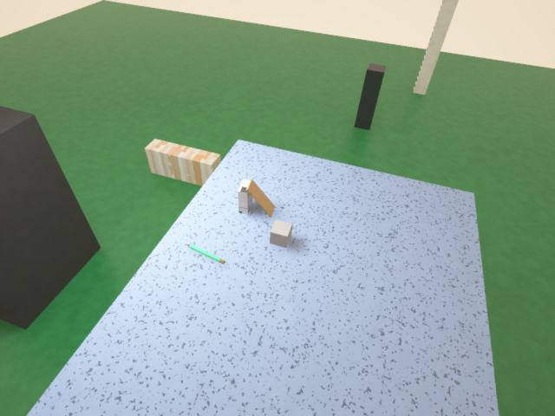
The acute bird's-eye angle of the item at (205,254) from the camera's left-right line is 28 deg.
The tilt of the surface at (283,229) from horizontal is 0 deg.
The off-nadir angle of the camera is 46 deg.
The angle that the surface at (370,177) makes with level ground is 0 deg.
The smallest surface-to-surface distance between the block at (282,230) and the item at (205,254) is 0.15 metres.
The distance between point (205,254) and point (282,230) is 0.24 metres.
